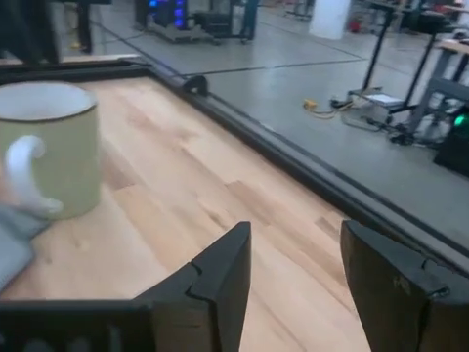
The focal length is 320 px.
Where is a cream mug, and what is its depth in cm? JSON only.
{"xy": [45, 147], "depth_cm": 27.3}
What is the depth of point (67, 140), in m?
0.285
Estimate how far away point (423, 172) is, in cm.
238.8
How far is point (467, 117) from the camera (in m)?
2.343
